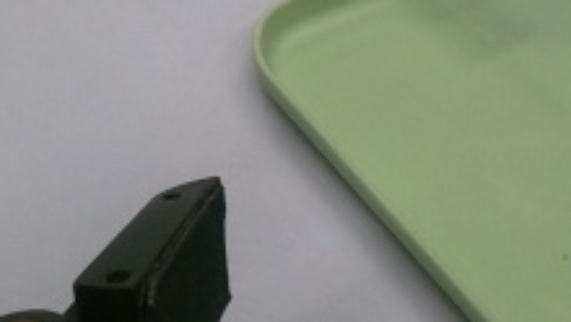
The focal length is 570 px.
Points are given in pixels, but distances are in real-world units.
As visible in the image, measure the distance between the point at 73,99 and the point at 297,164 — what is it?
0.084 metres

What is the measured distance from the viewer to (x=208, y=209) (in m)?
0.096

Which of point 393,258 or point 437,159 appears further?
point 437,159

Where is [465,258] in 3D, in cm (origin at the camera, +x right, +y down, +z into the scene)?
(5.8, 3.1, 17.5)

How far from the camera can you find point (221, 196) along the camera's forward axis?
0.339ft

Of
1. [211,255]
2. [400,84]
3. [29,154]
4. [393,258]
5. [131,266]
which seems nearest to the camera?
[131,266]

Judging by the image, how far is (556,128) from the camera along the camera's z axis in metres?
0.212

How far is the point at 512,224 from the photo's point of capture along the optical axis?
18.3 cm

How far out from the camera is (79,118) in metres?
0.209

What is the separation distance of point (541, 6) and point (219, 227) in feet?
0.727

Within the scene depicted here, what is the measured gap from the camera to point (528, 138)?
208mm

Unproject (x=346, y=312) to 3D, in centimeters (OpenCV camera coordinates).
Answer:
(1.8, 4.6, 16.6)

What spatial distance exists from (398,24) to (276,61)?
59 mm

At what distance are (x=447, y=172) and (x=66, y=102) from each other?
13.8cm

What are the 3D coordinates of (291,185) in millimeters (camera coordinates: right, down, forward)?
(3, 9, 194)

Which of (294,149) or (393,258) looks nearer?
(393,258)

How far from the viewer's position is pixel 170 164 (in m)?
0.197

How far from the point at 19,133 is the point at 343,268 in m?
0.120

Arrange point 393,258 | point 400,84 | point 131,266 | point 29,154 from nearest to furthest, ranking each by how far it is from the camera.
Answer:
1. point 131,266
2. point 393,258
3. point 29,154
4. point 400,84

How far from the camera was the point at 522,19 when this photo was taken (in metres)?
0.252

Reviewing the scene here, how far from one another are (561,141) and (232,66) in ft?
0.430

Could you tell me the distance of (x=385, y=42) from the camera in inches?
9.30

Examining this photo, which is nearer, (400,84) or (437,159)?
(437,159)
